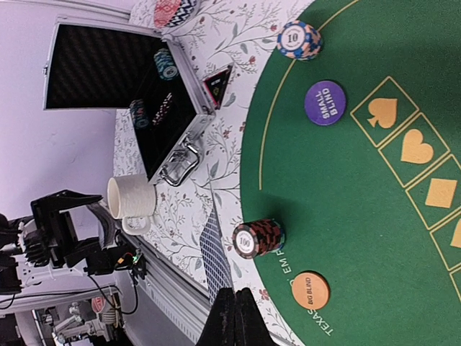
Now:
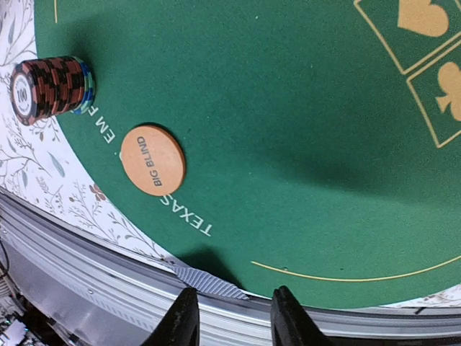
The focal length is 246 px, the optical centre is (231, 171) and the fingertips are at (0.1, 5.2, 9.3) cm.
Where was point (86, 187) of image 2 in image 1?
[256, 289]
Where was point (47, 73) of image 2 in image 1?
[264, 236]
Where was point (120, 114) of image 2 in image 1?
[298, 261]
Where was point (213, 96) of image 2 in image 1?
[352, 269]
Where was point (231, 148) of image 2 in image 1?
[355, 294]
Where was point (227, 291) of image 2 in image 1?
out of view
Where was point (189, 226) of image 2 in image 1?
[319, 328]
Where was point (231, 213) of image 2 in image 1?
[345, 326]
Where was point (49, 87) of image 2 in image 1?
[264, 244]
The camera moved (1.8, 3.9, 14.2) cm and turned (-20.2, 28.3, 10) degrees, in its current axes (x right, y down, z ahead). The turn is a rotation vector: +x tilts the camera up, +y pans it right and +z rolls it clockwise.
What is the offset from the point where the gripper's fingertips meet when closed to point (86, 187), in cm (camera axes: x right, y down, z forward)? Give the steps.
Same point in image 1: (256, 289)
Lens distortion: too large to triangulate
Depth by eye ≈ 19.3 cm
Right of the camera ≈ -12.9 cm
Down from the camera ≈ 1.4 cm
From the fingertips = (right, down, depth) - fingertips = (-12.9, 1.4, 19.3) - (0.1, 5.2, 9.3) = (-13.0, -3.8, 10.0) cm
Would closing now pinch that exact spot? no
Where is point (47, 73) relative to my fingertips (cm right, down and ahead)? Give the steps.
Same point in image 1: (264, 236)
Lens distortion: too large to triangulate
Depth by eye ≈ 10.6 cm
Right of the camera ≈ -10.6 cm
Down from the camera ≈ -5.6 cm
From the fingertips = (right, down, depth) - fingertips = (-10.6, -5.6, 10.6) - (0.1, 5.2, 9.3) = (-10.7, -10.8, 1.3) cm
Would closing now pinch that exact spot? no
